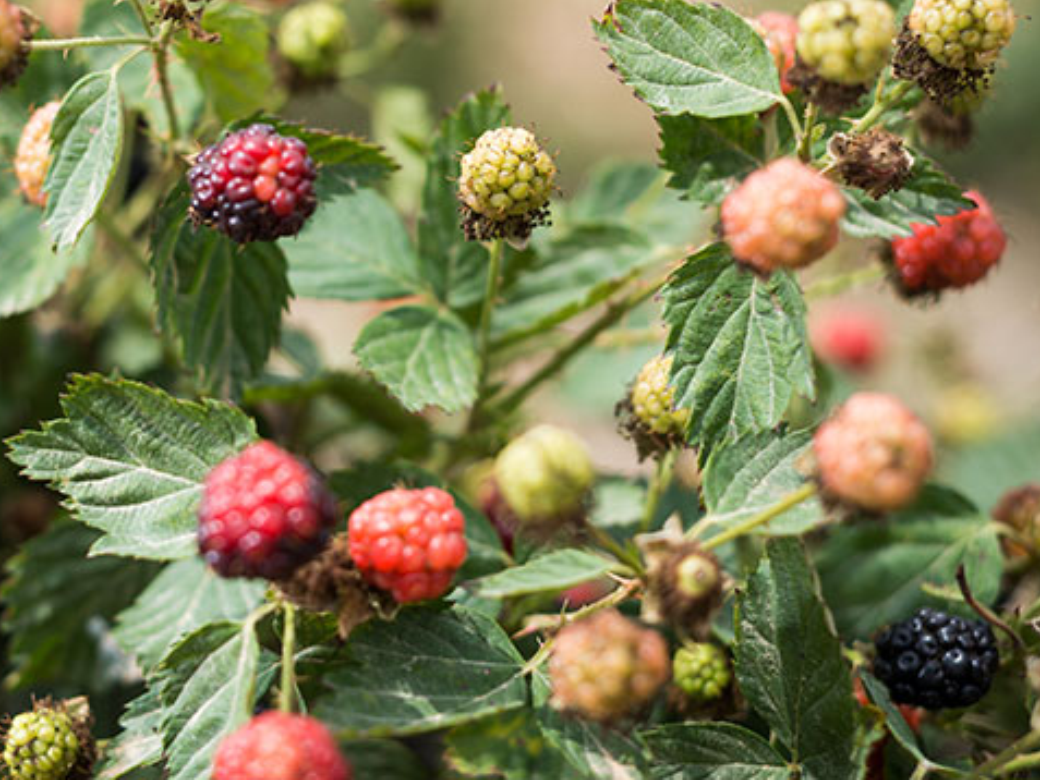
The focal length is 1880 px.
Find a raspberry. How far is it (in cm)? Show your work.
Position in the image: (264, 515)
Edges: (203, 556), (319, 476)
Span in the image = sqrt((319 - 203)^2 + (556 - 476)^2) = 141 px
True span: about 1.8 cm
Depth = focal length * true span / span in the image = 1880 * 1.8 / 141 = 24.0 cm
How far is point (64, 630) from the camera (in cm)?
30.5
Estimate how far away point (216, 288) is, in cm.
29.1
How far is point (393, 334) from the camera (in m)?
0.298
